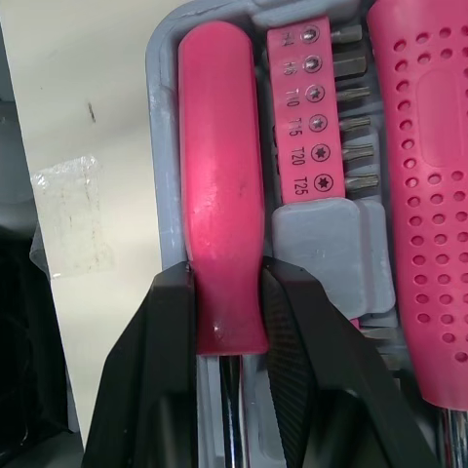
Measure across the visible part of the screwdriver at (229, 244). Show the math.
Actual span ≈ 1.8 cm
Edges: (187, 246), (262, 243)
Apparent span = √((262 - 187)² + (246 - 243)²) = 75 px
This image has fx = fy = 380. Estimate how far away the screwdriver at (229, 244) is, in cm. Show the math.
Depth = focal length · actual span / apparent span = 380 · 1.8 / 75 = 9.1 cm
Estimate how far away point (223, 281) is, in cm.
8.9
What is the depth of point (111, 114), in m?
0.14
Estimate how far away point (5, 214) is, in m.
0.25
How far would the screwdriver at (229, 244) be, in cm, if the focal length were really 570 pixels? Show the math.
Depth = focal length · actual span / apparent span = 570 · 1.8 / 75 = 13.7 cm
